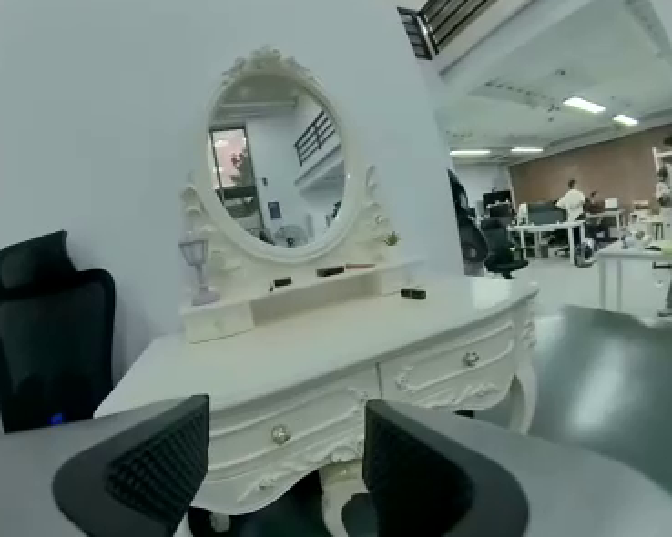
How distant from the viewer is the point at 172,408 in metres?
0.067

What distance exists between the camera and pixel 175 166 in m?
0.734

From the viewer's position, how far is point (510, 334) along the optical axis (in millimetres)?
595

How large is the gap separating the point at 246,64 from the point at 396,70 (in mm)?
617

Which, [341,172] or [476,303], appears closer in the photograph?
[476,303]

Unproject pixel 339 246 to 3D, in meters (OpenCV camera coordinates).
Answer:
(0.012, -0.069, 0.870)

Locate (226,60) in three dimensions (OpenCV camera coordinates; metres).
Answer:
(-0.351, -0.720, 0.761)

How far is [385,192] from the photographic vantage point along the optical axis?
93.7 cm

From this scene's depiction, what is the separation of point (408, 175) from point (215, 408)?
0.956m

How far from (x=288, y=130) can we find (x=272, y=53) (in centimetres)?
25.9

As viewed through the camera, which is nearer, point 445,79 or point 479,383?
point 479,383

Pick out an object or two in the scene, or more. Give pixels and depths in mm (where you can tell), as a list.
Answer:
- white dressing table [297, 346]: 528 mm
- black chair [48, 337]: 513 mm
- mirror [277, 181]

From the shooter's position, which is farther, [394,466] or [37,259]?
[37,259]

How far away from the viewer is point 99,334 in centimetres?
57.5

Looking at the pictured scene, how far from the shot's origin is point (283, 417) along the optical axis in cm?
40.9

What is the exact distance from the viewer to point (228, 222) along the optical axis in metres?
0.727

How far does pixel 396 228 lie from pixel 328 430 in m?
0.693

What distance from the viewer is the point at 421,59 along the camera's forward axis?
2867 millimetres
